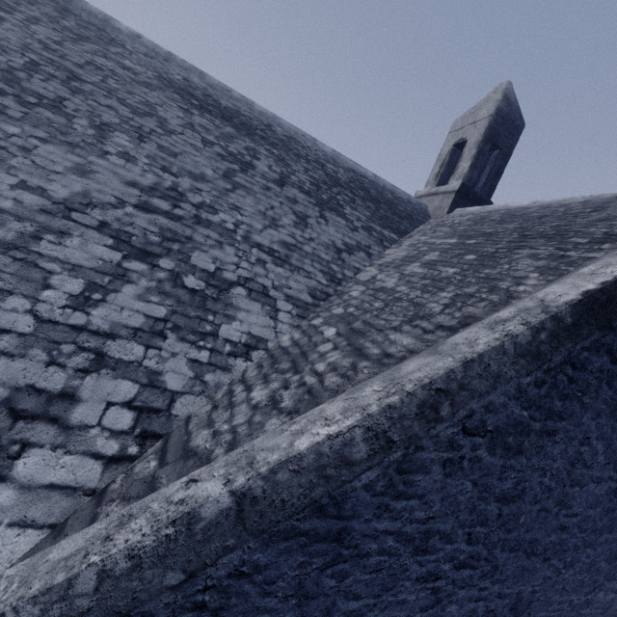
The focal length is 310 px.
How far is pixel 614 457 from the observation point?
306 cm

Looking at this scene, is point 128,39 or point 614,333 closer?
point 614,333

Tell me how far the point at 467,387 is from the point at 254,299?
2894 mm

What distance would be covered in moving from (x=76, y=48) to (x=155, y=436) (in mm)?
6700

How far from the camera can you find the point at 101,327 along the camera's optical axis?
3139mm

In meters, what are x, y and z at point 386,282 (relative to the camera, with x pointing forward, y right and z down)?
(4.77, 1.20, -0.39)

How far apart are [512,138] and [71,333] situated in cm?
1091

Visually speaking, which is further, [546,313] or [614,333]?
[614,333]

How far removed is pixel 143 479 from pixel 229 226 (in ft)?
11.4

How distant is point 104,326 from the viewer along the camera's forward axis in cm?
316

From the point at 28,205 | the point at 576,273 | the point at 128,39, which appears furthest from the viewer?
the point at 128,39

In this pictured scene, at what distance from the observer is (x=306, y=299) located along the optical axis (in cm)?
473

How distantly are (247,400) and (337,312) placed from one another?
184 centimetres

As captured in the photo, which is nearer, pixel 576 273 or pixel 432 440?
pixel 432 440

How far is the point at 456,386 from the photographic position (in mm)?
2113

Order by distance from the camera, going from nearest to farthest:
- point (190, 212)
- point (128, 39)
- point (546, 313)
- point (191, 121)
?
1. point (546, 313)
2. point (190, 212)
3. point (191, 121)
4. point (128, 39)

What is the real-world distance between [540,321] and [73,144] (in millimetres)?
5673

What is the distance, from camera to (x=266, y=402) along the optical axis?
2.87m

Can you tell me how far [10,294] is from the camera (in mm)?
2900

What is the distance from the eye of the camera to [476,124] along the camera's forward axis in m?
8.62

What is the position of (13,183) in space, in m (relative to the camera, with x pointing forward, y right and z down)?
(3.46, -3.30, -1.40)

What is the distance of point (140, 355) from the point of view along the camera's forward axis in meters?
3.18

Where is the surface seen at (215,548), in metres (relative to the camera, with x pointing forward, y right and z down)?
(1.70, -0.51, 1.32)
